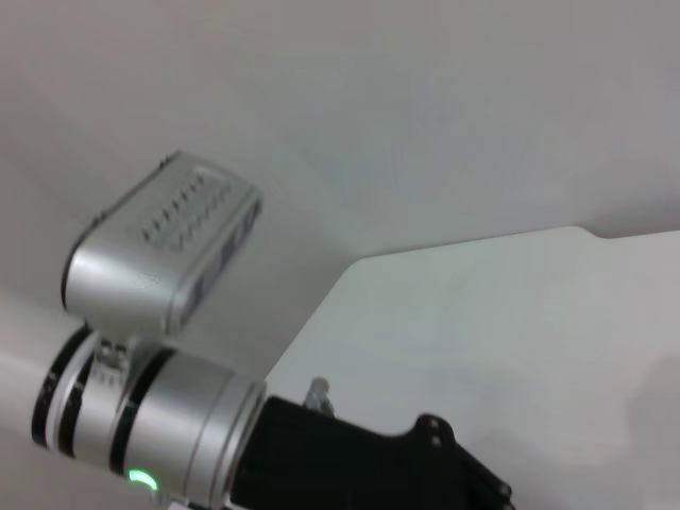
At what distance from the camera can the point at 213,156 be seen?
73.4 centimetres

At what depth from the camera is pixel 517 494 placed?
39.5cm
